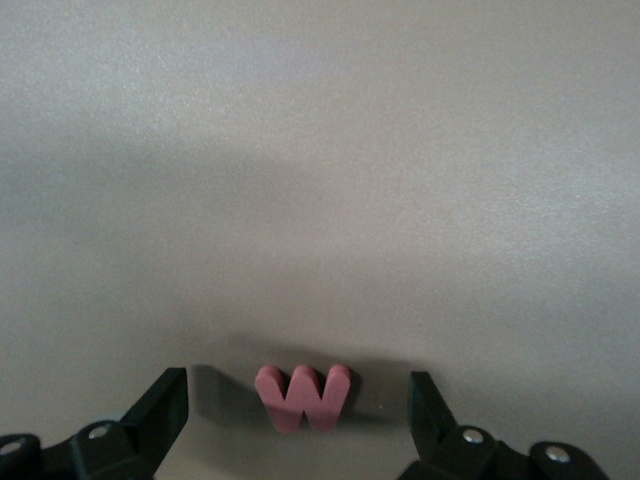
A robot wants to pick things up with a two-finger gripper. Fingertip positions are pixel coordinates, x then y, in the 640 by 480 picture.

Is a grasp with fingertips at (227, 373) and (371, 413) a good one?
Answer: Yes

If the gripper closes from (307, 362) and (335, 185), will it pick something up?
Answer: No

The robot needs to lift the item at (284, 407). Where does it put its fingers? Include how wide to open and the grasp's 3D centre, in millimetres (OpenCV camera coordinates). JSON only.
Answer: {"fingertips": [[297, 472], [309, 310]], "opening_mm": 68, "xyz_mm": [-8, 58, 151]}

